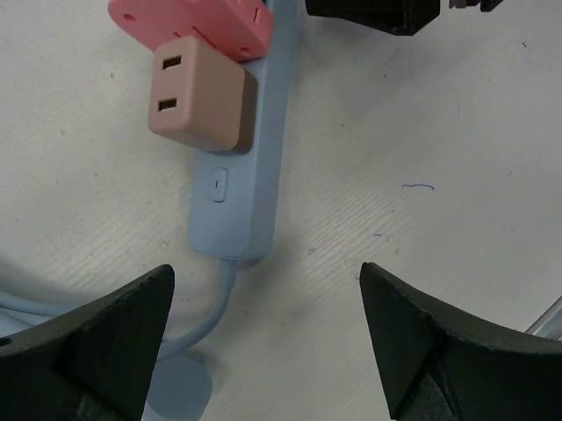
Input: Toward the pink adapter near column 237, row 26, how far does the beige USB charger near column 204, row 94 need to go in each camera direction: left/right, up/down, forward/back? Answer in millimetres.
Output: 13 to the right / 32 up / 6 forward
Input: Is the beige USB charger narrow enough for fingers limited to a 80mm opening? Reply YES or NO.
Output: YES
